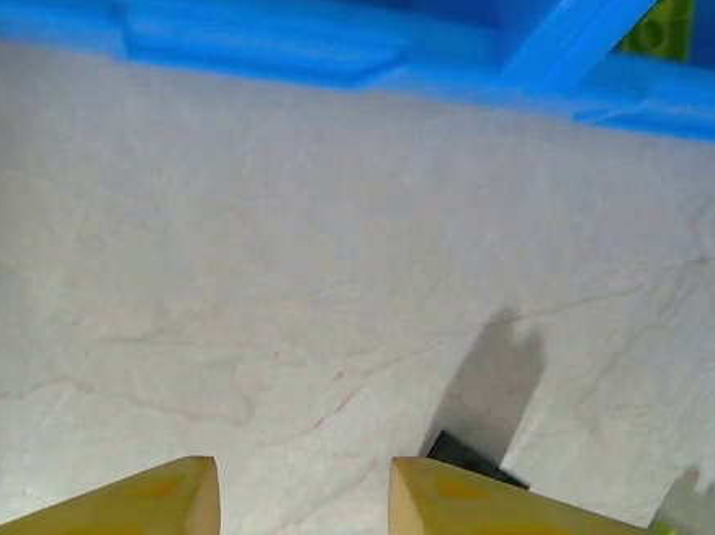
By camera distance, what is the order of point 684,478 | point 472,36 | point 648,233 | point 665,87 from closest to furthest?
point 472,36 → point 665,87 → point 648,233 → point 684,478

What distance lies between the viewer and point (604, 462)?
0.918 ft

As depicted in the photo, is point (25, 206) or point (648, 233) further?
point (648, 233)

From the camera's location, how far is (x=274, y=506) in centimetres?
22.4

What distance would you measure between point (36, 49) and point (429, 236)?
5.67 inches

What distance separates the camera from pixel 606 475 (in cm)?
28.1

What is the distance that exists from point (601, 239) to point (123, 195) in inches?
7.35

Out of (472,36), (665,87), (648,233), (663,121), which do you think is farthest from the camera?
(648,233)

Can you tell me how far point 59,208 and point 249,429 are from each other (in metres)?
0.095

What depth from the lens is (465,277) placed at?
9.65 inches

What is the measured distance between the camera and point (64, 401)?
19.3 cm

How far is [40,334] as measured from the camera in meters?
0.188

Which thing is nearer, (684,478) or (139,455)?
(139,455)

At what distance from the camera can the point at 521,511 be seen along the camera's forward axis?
2.94 inches

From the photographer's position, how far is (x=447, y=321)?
24.4 cm

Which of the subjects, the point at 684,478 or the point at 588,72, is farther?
the point at 684,478

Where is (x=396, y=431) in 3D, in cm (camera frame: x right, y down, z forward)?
(1.4, 6.0, 24.0)

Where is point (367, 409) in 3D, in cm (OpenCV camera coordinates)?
(0.3, 5.1, 23.4)

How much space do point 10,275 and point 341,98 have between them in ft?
0.396

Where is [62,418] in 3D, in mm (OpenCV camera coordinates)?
(-92, 47, 193)

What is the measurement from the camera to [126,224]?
0.195m

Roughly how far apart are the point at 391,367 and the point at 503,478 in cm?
5.8

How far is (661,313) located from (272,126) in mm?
186
